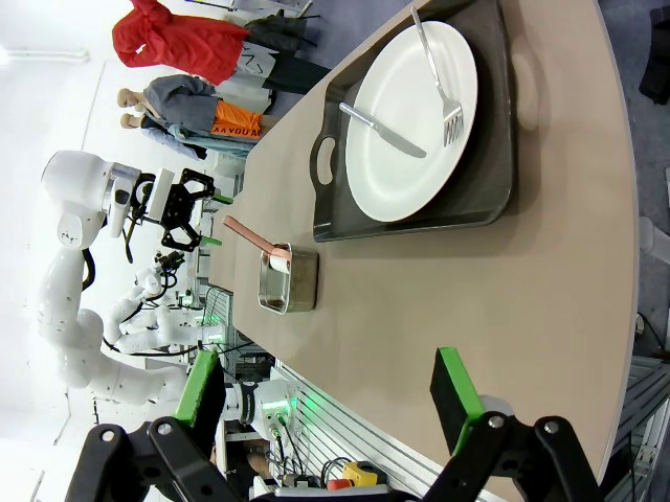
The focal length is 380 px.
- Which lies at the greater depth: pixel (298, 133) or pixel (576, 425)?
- pixel (298, 133)
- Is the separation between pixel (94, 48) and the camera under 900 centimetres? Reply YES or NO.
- YES
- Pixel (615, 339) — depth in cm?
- 21.6 centimetres
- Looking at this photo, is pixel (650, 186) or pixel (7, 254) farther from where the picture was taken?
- pixel (7, 254)
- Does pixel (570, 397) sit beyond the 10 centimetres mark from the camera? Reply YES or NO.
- YES
